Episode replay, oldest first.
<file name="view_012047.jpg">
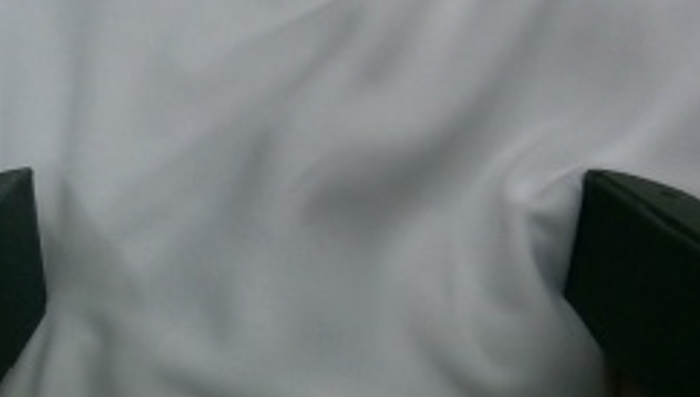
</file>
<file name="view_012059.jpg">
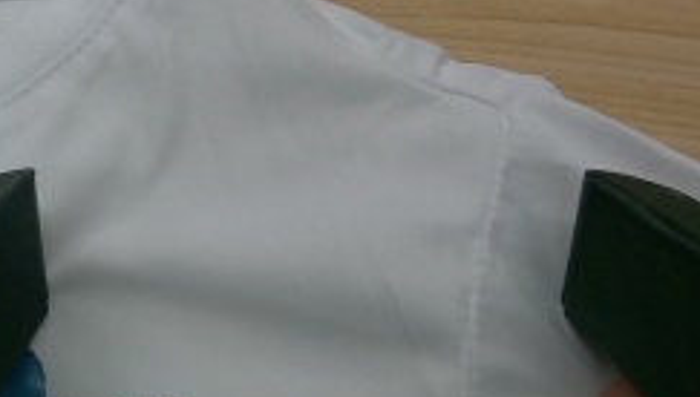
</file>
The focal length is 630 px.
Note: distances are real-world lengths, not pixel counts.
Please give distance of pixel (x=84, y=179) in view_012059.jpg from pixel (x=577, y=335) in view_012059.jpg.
~0.07 m
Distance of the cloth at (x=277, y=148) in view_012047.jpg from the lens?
~0.09 m
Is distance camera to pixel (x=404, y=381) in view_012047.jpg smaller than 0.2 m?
yes
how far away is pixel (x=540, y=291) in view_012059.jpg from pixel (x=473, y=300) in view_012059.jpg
~0.01 m
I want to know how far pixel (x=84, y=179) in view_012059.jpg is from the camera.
~0.09 m
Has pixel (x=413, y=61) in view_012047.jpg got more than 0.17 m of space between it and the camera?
no
